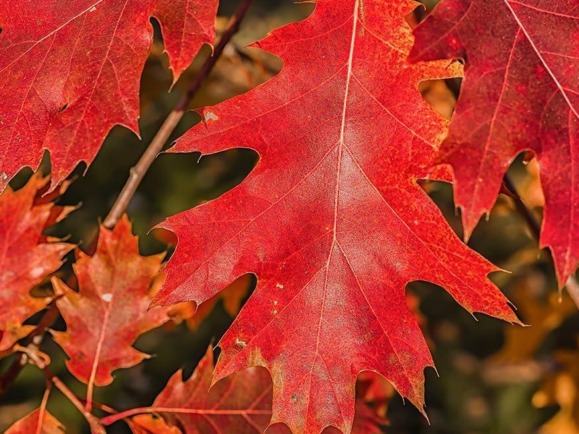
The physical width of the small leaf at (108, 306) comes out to 0.040 metres.
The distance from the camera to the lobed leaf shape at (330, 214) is 0.352 metres.
